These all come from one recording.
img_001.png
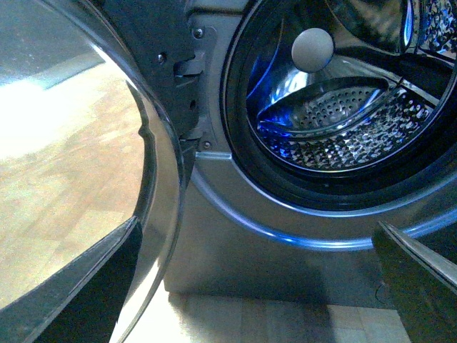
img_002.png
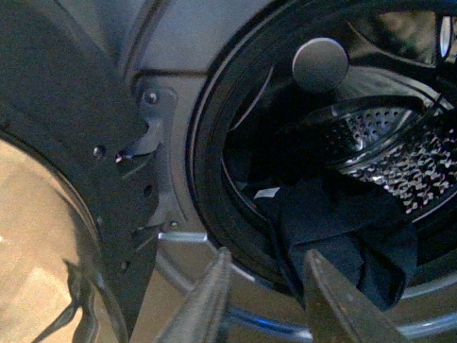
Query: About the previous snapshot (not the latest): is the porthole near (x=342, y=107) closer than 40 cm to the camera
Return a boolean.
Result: False
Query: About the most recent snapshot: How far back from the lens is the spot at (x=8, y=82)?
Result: 20.7 cm
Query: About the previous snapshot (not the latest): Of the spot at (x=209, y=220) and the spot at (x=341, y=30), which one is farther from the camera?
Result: The spot at (x=341, y=30)
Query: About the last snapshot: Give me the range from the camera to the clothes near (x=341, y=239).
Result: 47.0 cm
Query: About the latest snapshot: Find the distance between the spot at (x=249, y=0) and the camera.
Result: 29.0 cm
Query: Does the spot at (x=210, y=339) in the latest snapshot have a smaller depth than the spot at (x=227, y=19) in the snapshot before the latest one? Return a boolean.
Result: True
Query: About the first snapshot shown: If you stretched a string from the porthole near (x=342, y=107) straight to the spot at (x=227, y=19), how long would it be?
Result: 58.8 cm
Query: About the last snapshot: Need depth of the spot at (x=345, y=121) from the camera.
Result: 81.0 cm
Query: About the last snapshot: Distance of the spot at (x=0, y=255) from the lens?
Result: 16.5 cm
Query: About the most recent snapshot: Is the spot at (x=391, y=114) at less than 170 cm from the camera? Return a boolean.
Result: True
